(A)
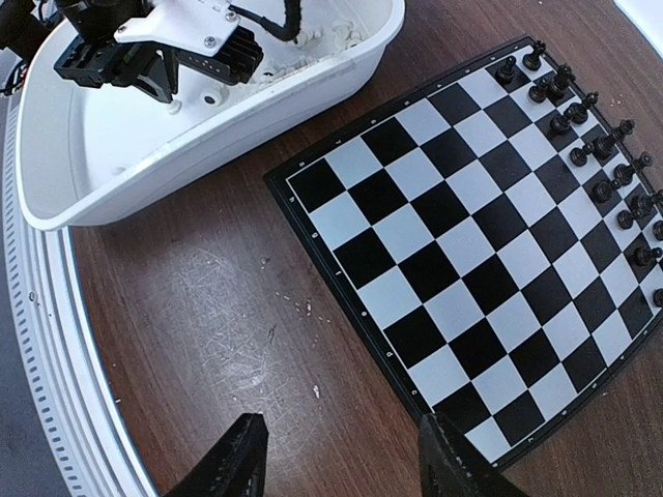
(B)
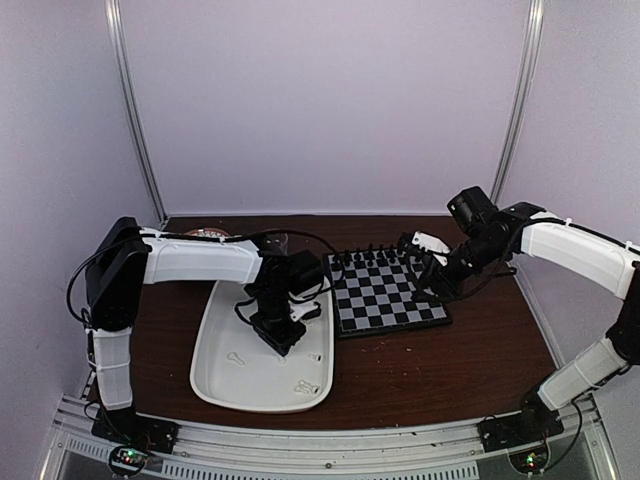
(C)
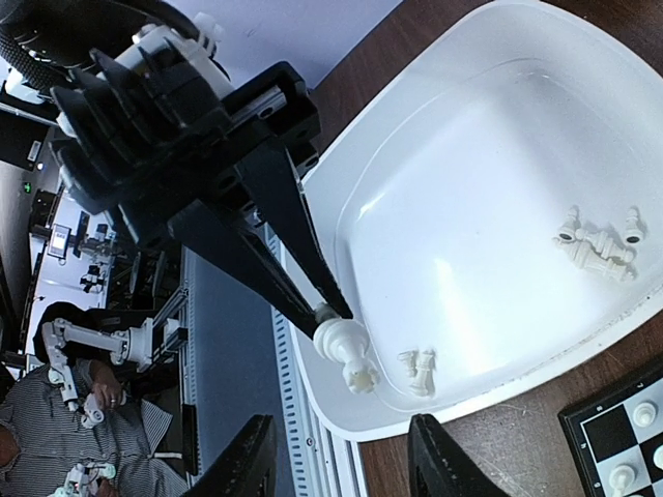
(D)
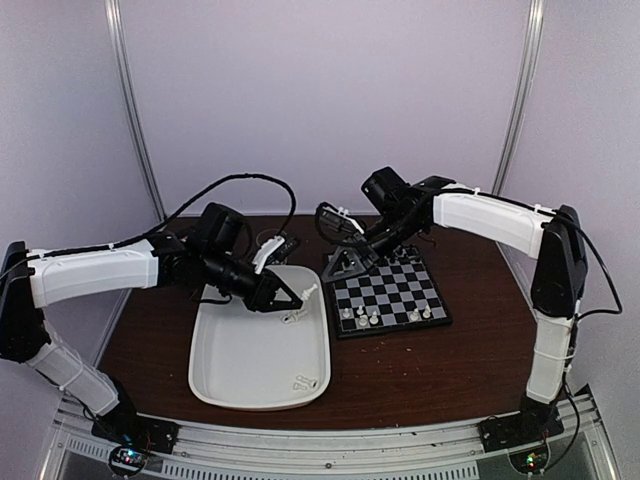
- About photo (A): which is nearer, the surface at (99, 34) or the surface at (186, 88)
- the surface at (99, 34)
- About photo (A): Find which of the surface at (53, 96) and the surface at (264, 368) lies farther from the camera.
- the surface at (53, 96)
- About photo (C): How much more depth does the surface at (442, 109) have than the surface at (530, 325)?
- 3.5 inches
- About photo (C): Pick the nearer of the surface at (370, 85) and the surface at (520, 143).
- the surface at (520, 143)
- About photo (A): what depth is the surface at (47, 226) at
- 7.9 inches
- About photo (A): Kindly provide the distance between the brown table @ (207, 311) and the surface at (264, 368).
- 2.5 inches
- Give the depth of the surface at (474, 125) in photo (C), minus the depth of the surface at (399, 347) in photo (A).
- 3.7 inches
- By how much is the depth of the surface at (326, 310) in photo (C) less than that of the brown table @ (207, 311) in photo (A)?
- 4.4 inches
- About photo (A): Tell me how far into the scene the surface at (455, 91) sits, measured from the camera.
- 10.0 inches
